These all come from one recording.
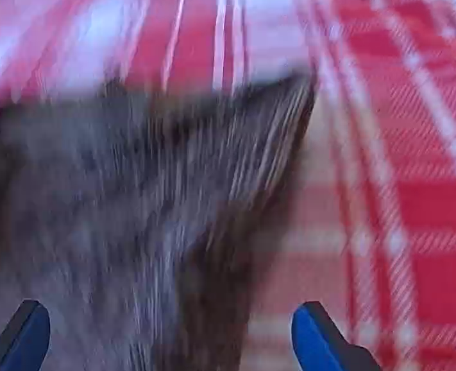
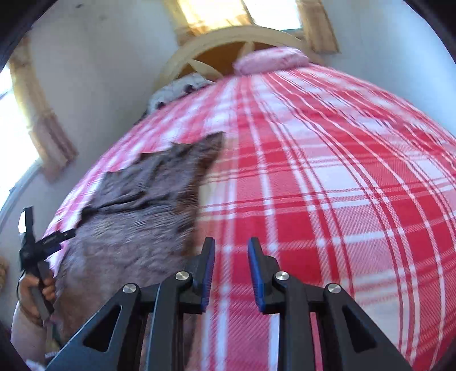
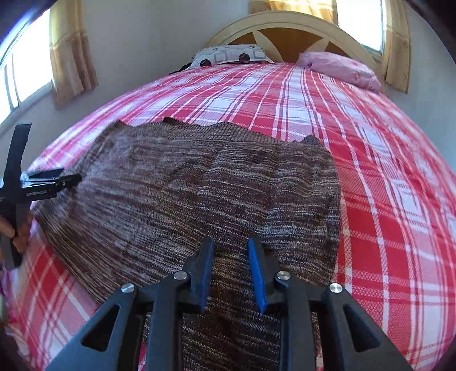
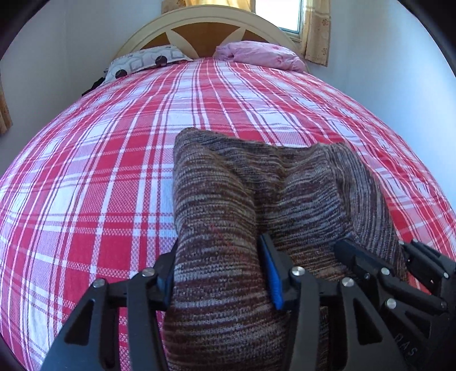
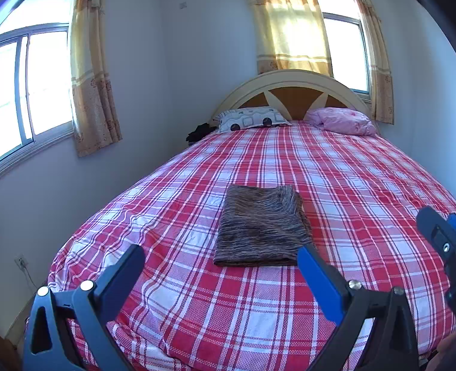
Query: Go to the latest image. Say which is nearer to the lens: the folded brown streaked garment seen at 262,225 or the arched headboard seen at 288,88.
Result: the folded brown streaked garment
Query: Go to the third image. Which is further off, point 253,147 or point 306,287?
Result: Looks like point 253,147.
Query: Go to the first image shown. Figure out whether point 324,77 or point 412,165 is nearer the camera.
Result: Point 412,165 is closer to the camera.
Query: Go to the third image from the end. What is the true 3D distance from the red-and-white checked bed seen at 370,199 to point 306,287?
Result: Roughly 14.4 centimeters.
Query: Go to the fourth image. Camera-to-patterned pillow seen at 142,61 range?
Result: Somewhere near 77.1 centimeters.
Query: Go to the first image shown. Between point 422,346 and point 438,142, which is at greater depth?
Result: Point 438,142 sits farther back.
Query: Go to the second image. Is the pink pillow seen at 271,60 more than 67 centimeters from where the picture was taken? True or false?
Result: True.
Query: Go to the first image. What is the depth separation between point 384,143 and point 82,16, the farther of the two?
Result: It's 20.8 centimeters deeper.
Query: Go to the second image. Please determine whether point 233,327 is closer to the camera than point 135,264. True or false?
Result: True.
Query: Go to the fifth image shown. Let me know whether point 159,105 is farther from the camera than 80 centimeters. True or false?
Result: True.
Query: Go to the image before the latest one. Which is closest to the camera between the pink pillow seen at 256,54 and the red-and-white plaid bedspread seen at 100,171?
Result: The red-and-white plaid bedspread sits closer.
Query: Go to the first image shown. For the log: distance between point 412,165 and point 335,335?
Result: approx 10.2 centimeters
